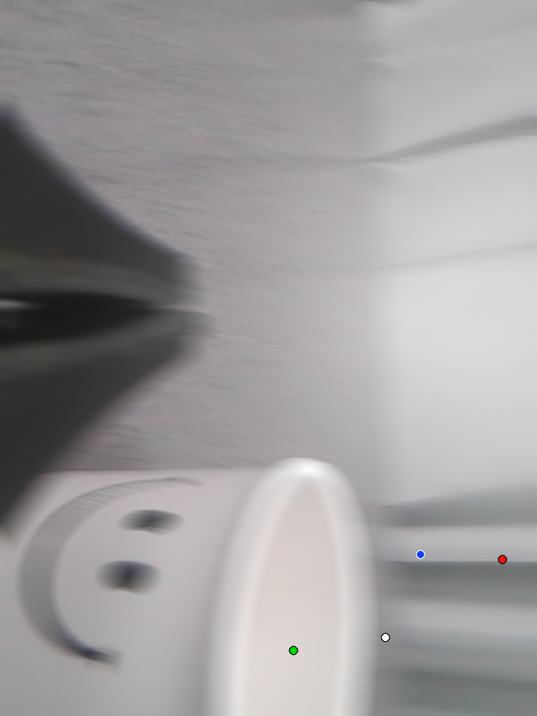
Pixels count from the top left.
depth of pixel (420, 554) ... 61.1 cm
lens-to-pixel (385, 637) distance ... 57.1 cm
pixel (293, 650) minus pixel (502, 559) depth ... -34.2 cm
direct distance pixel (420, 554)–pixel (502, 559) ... 6.3 cm
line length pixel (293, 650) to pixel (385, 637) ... 35.6 cm
